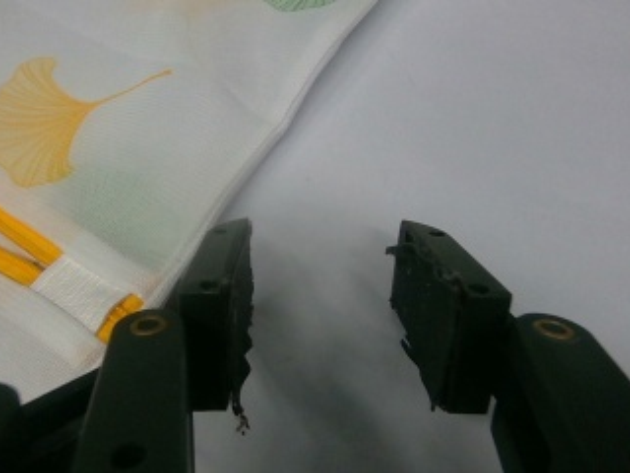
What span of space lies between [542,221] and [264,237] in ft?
0.30

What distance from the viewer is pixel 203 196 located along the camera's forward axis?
0.464 ft

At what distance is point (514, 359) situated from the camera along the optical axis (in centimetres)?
6.7

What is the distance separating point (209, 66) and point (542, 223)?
0.14m

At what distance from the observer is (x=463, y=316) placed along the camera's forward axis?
0.07 meters

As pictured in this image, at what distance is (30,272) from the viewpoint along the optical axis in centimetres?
12.4

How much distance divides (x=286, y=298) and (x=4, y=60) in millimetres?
164

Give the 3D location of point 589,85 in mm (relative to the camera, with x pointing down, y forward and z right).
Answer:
(-60, 179, 110)

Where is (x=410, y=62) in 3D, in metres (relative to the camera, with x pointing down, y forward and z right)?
(-0.073, 0.181, 0.039)

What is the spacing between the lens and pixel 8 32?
182 mm

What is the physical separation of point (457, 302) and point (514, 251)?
0.264 feet

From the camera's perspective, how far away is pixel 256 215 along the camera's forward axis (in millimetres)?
141

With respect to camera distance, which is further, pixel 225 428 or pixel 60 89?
pixel 60 89

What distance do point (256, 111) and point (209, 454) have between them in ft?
0.39

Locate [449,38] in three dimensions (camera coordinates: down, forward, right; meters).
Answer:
(-0.086, 0.190, 0.058)

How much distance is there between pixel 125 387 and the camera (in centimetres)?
5.5

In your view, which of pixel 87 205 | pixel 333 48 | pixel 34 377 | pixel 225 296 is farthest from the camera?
pixel 333 48

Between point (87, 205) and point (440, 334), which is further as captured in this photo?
point (87, 205)

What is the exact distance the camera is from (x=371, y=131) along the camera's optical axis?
0.16m

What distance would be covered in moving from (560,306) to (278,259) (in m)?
0.09

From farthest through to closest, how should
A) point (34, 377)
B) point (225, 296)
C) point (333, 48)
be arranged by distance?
point (333, 48) → point (34, 377) → point (225, 296)

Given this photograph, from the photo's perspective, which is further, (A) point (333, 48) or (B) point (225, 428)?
(A) point (333, 48)

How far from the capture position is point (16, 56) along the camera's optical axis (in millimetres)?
176
